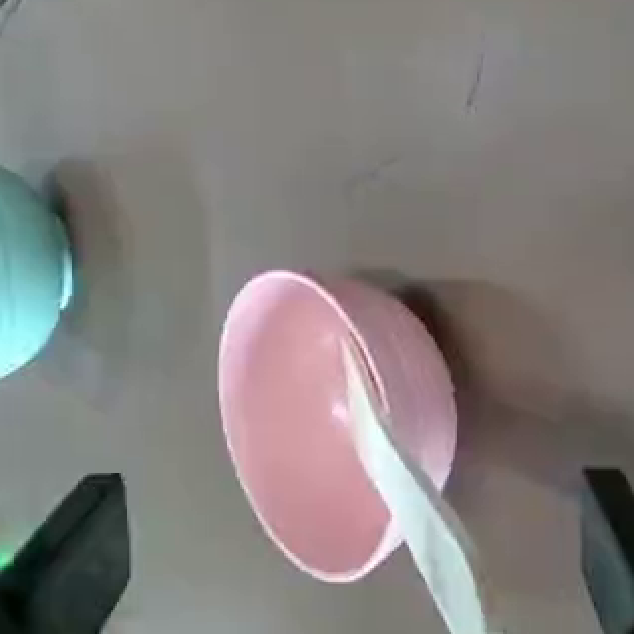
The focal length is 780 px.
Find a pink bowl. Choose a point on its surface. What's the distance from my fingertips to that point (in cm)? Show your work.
Where the fingertips would meet: pixel (360, 475), depth ≈ 15.6 cm
Pink bowl: pixel (317, 506), depth ≈ 32.7 cm
Forward = object depth - fingertip depth = 32.7 - 15.6 = 17.1 cm
Right of the fingertips ≈ -2.8 cm
Down from the fingertips ≈ 7.3 cm
Straight-line distance = √(forward² + right² + down²) = √(17.1² + (-2.8)² + 7.3²) = 18.8 cm
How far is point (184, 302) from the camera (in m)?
0.498
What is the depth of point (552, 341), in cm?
27.7
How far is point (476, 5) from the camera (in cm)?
29.1
